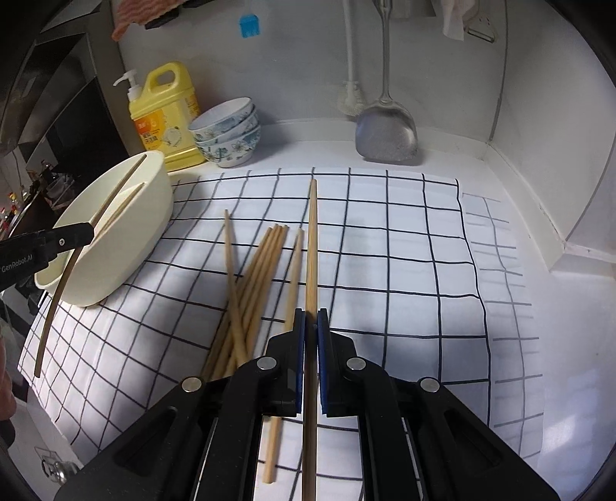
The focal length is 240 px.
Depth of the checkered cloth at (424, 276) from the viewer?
Roughly 20.3cm
